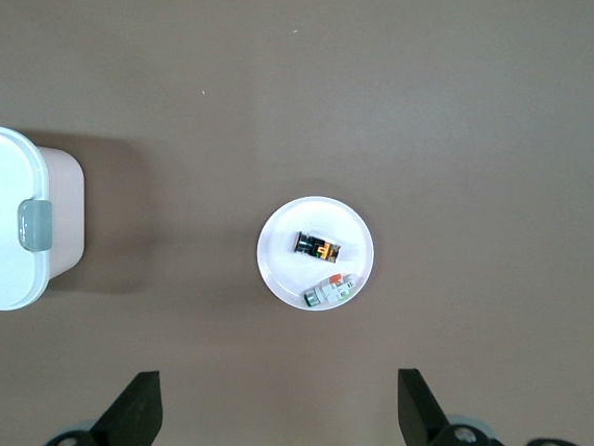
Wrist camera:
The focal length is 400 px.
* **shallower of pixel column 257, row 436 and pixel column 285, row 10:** pixel column 285, row 10
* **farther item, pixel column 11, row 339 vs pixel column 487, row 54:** pixel column 11, row 339
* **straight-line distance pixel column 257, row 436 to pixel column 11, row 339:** 46 centimeters
